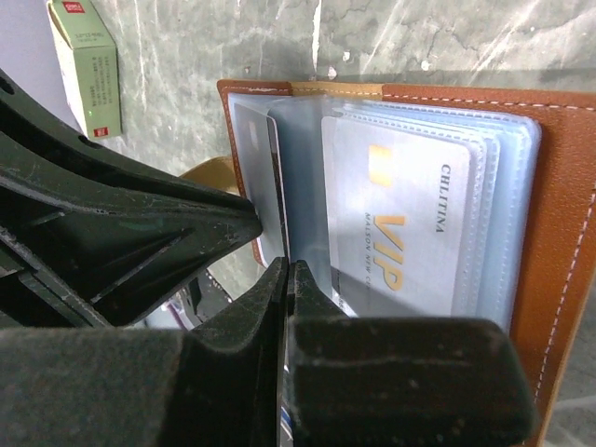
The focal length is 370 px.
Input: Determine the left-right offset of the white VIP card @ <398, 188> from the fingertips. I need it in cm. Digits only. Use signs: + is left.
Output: -2.8
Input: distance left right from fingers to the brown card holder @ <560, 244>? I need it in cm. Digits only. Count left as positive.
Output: -5.8
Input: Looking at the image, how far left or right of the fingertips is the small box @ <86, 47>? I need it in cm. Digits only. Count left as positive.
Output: +16.5
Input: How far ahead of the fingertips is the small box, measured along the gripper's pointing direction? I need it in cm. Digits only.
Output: 19.5
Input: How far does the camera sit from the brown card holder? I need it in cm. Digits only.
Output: 7.8
